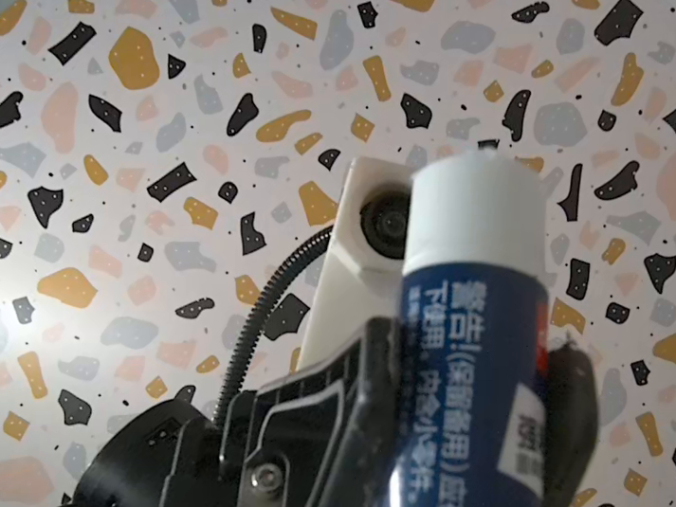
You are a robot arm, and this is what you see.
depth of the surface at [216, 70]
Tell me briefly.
80.7 centimeters or so.
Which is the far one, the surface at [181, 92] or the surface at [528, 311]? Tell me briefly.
the surface at [181, 92]
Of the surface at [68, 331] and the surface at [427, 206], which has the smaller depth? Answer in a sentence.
The surface at [427, 206] is closest.
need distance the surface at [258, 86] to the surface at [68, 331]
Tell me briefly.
Approximately 34.0 centimeters.
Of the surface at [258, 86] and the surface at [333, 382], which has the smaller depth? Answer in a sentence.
It's the surface at [333, 382].
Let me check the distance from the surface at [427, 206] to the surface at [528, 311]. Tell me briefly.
Approximately 2.4 centimeters.
